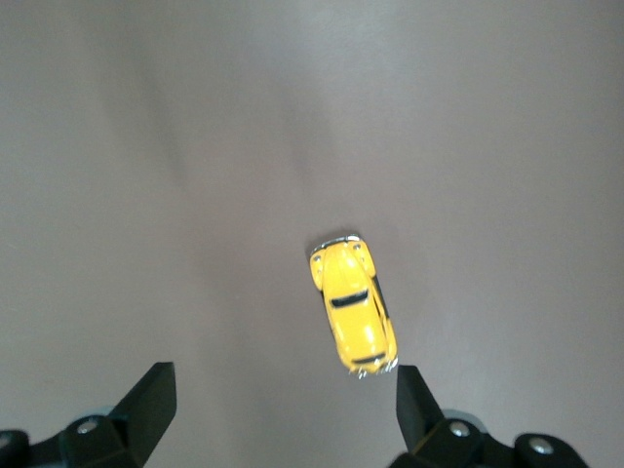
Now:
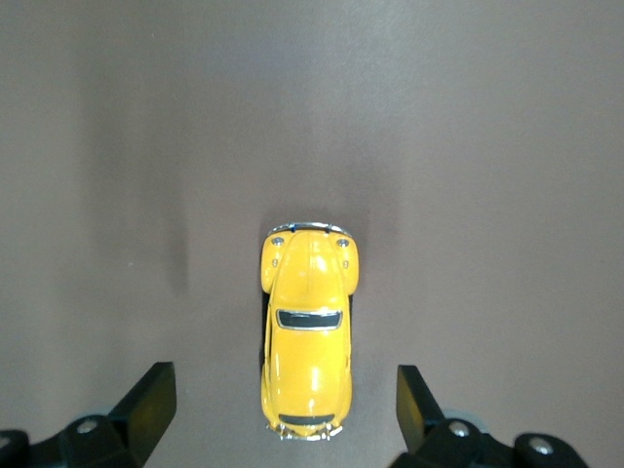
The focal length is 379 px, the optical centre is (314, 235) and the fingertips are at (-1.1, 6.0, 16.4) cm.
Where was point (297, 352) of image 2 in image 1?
[350, 321]
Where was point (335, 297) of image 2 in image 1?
[362, 281]
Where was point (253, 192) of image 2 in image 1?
[294, 232]
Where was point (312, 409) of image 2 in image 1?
[371, 352]
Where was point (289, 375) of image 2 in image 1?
[350, 336]
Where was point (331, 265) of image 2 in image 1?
[353, 262]
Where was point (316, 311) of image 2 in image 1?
[353, 293]
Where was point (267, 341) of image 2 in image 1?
[330, 320]
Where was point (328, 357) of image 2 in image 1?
[369, 318]
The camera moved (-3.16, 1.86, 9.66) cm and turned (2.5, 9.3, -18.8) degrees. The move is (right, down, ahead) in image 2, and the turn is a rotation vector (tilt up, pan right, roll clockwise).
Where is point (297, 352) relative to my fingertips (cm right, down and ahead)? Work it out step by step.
Match in image 1: (350, 321)
Lens distortion: small
Without the rotation = (350, 321) rotated by (-2.5, -9.3, 18.8) degrees = (257, 336)
Disparity in x = 257 - 297 = -40 px
Pixels from centre = 257 - 314 = -57 px
Depth = (focal length * move right - pixels from centre * move ahead) / disparity = (379 * (-3.16) - (-57) * 9.66) / (-40) = (-1197.64 - (-550.62)) / (-40) = -647.02 / (-40) = 16.2 cm
Right of the camera = (x - centre x) * depth / focal length = (297 - 314) * 16.2 / 379 = -0.7 cm
Down from the camera = (y - centre y) * depth / focal length = (352 - 235) * 16.2 / 379 = 5.0 cm
From the fingertips = (right, down, depth) - fingertips = (-0.7, 5.0, 16.2) - (-1.1, 6.0, 16.4) = (0.4, -1.0, -0.2) cm
Between the fingers? yes
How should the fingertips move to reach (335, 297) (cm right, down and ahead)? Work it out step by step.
Match in image 1: (362, 281)
Lens distortion: small
Without the rotation = (362, 281) rotated by (-2.5, -9.3, 18.8) degrees = (281, 300)
Disparity in x = 281 - 335 = -54 px
Pixels from centre = 281 - 314 = -33 px
Depth = (focal length * move right - pixels from centre * move ahead) / disparity = (379 * (-3.16) - (-33) * 9.66) / (-54) = (-1197.64 - (-318.78)) / (-54) = -878.86 / (-54) = 16.3 cm
Right of the camera = (x - centre x) * depth / focal length = (335 - 314) * 16.3 / 379 = 0.9 cm
Down from the camera = (y - centre y) * depth / focal length = (297 - 235) * 16.3 / 379 = 2.7 cm
From the fingertips = (right, down, depth) - fingertips = (0.9, 2.7, 16.3) - (-1.1, 6.0, 16.4) = (2.0, -3.3, -0.1) cm
Between the fingers? no
